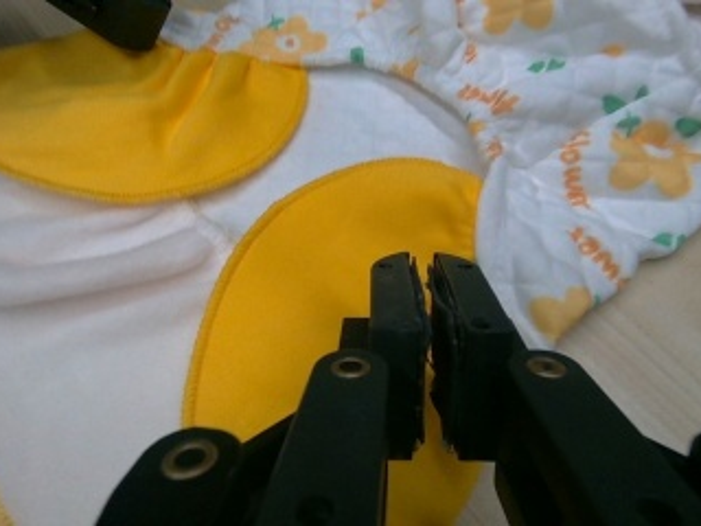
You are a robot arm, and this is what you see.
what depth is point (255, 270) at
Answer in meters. Point (255, 270) sits about 0.132 meters away.
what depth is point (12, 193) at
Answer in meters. Point (12, 193) sits about 0.164 meters away.
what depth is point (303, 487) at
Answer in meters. Point (303, 487) sits about 0.047 meters away.
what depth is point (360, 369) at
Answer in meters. Point (360, 369) sits about 0.069 meters away.
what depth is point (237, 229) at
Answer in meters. Point (237, 229) sits about 0.151 meters away.
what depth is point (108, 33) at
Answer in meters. Point (108, 33) sits about 0.173 meters away.
